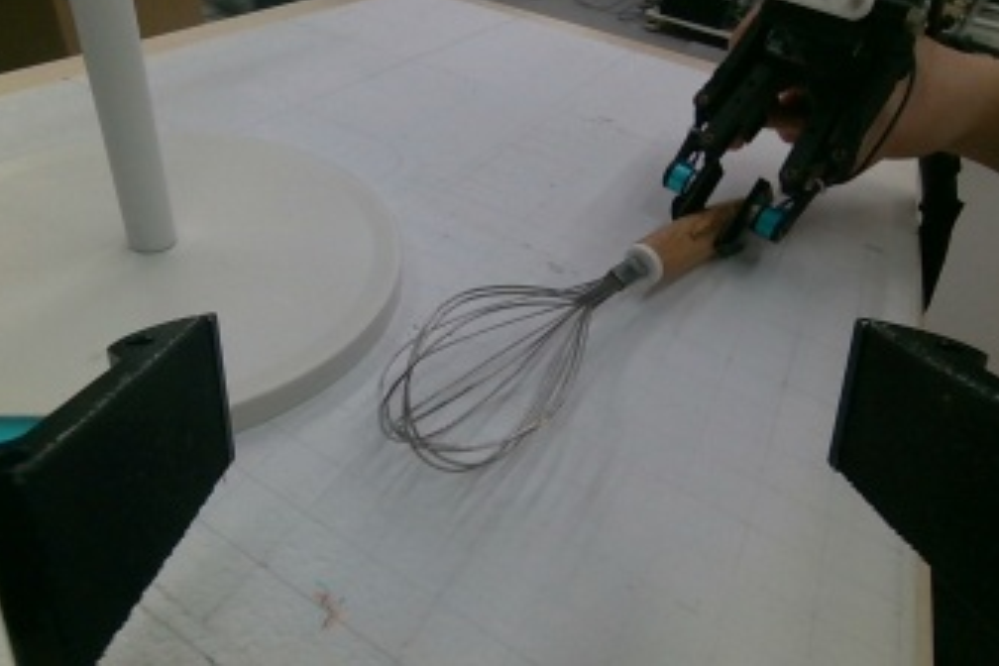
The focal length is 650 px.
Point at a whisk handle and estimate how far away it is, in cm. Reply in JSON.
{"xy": [679, 245], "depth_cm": 31.3}
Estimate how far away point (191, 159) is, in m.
0.33
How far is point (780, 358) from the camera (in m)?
0.28
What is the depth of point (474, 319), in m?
0.28
